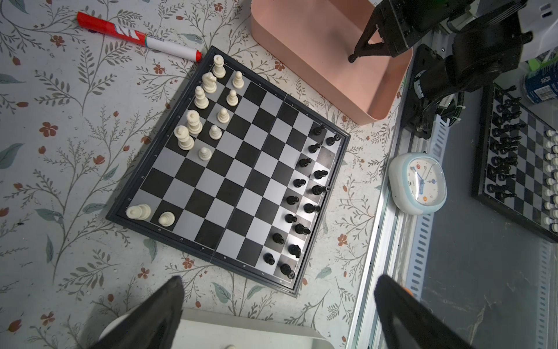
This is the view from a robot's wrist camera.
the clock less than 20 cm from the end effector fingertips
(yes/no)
No.
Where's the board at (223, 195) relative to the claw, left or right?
Left.
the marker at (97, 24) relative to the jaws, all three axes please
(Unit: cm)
22.7 cm left, 13.5 cm up and 24.3 cm forward.
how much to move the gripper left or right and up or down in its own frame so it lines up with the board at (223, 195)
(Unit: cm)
7.0 cm left and 5.1 cm down.
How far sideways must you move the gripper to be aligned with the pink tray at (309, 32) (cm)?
5.9 cm right.
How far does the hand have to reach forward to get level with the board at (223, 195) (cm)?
15.9 cm.
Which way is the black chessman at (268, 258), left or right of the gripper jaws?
Left.
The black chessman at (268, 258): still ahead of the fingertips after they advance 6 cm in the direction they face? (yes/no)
Yes.
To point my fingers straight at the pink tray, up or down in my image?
Up.
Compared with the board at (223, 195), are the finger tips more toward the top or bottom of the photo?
Bottom.
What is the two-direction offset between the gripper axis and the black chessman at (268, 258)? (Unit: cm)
1.1 cm left and 11.3 cm down.
